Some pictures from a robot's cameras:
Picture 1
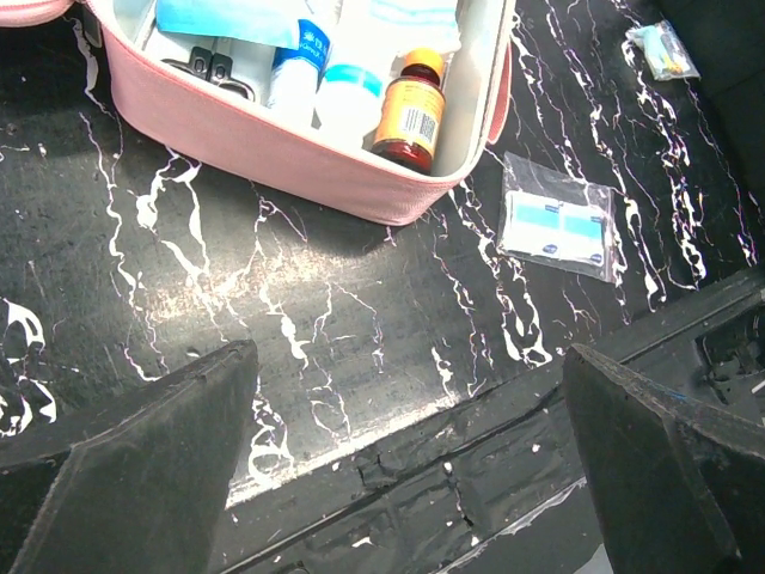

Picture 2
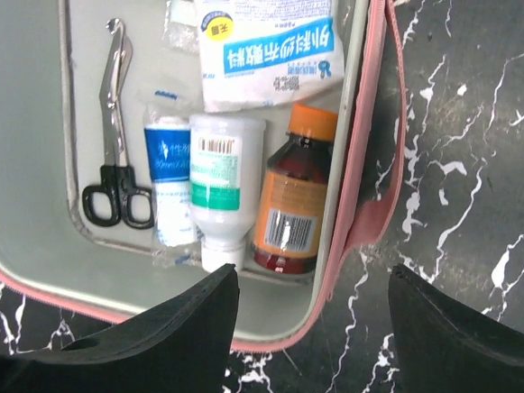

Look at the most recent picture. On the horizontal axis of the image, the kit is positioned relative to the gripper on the right.
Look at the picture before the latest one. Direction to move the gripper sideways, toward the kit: left.
